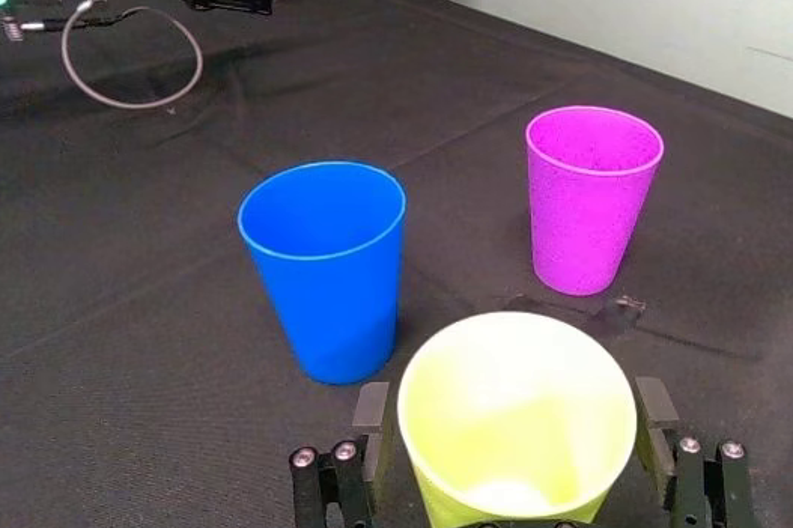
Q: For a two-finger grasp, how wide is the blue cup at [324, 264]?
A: That'd be about 56 millimetres.
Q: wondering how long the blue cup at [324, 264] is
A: I make the blue cup at [324, 264] about 94 millimetres.
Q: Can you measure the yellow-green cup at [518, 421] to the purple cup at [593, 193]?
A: Best guess: 105 millimetres.
